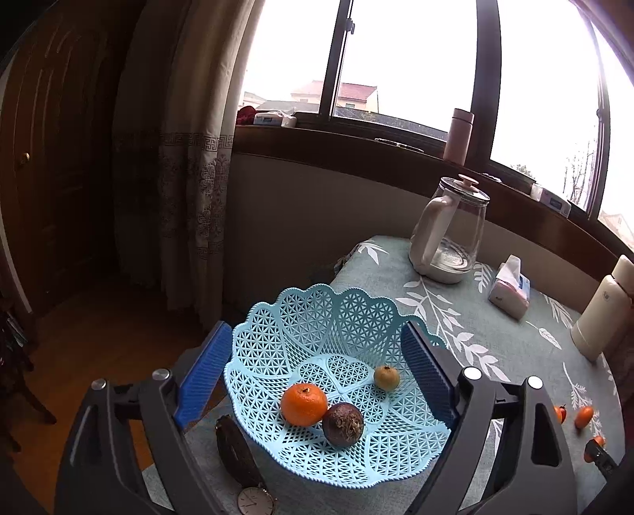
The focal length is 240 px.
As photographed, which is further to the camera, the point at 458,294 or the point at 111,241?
the point at 111,241

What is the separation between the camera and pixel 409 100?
2.137 ft

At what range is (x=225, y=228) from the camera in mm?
980

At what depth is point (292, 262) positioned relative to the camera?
2.919ft

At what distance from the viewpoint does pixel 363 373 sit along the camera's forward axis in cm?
24.1

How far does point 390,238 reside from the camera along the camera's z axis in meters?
0.582

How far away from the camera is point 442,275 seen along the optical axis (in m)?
0.431

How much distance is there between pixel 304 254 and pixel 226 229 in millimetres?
380

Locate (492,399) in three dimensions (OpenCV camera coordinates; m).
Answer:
(0.058, 0.045, 0.053)

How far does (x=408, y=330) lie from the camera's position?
0.108 meters

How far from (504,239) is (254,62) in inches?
47.28

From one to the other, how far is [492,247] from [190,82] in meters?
1.147

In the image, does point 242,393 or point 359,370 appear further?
point 359,370

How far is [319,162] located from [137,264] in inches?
45.81

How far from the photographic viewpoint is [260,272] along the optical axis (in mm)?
986

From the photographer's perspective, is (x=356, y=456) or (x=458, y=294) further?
(x=458, y=294)

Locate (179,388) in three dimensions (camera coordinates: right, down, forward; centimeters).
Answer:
(-4.7, 4.5, 6.7)
